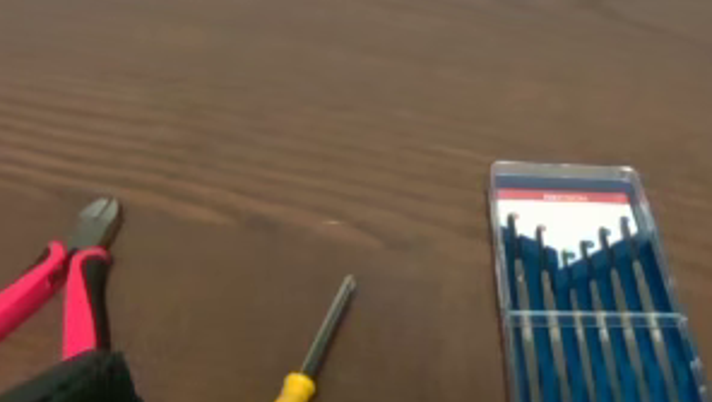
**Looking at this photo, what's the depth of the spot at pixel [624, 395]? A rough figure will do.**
Roughly 10 inches

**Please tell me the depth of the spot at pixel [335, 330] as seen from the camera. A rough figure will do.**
Roughly 12 inches

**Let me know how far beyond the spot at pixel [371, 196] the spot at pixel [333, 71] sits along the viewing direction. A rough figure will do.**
Roughly 3 inches

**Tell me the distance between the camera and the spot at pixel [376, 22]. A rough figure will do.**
Roughly 18 inches

